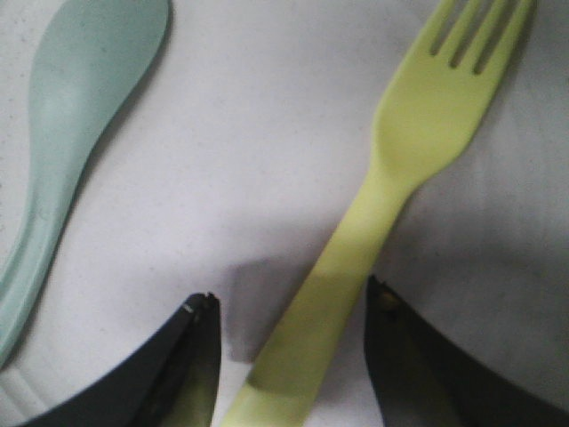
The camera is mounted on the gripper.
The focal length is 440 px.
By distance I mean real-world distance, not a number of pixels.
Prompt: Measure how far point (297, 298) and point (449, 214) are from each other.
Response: Around 5.0 centimeters, point to point.

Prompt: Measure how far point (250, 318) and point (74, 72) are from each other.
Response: Around 9.2 centimeters, point to point.

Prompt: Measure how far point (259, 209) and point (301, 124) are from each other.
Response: Around 2.9 centimeters, point to point.

